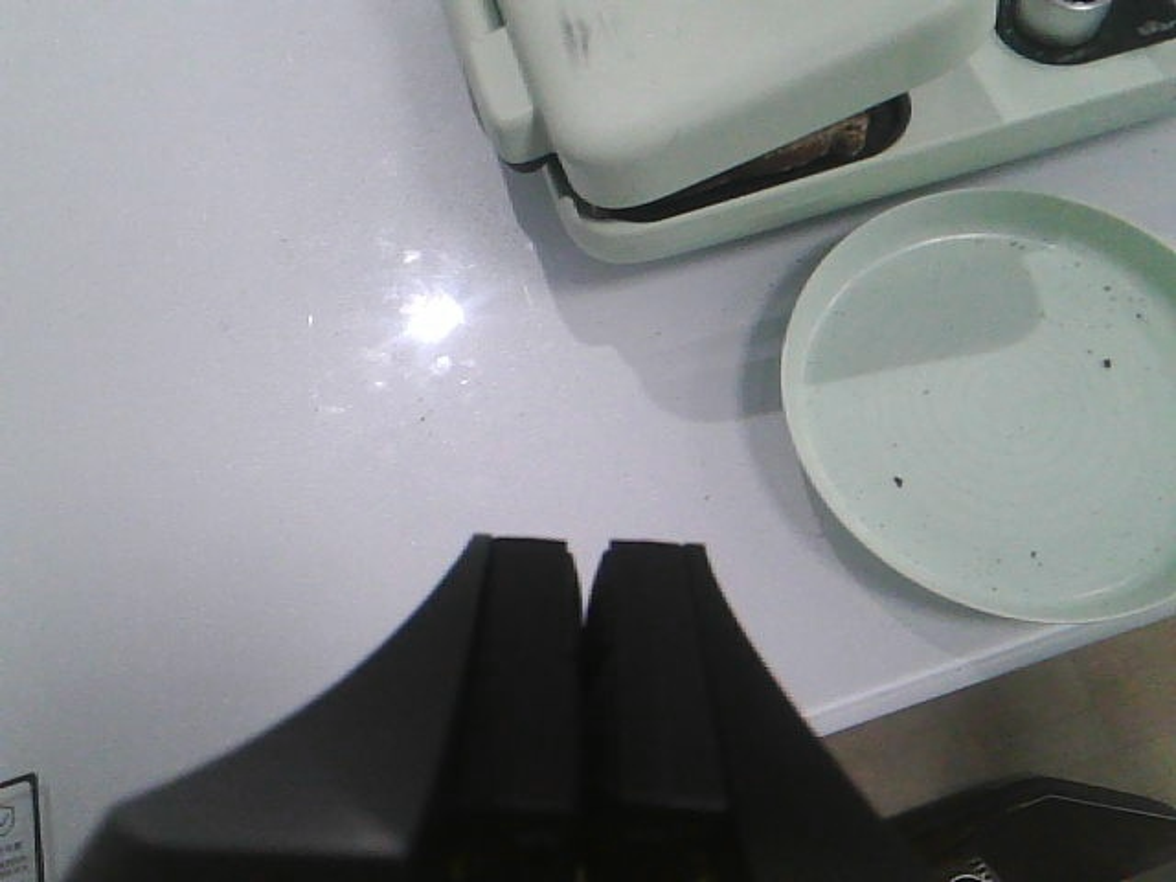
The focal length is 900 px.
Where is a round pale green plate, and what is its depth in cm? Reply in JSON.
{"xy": [978, 368], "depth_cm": 37.7}
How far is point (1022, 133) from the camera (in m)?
0.369
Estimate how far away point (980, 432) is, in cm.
36.7
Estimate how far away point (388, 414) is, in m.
0.392
